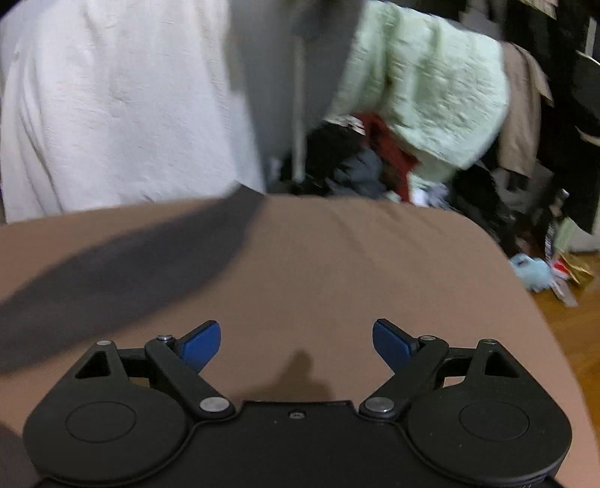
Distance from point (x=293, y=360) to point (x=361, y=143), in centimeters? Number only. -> 58.7
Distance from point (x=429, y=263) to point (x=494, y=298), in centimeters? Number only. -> 9.5
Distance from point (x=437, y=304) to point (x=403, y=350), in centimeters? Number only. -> 20.0
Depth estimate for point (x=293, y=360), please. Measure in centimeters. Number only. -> 21.9
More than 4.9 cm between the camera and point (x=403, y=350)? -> yes
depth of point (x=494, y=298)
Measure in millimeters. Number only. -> 275
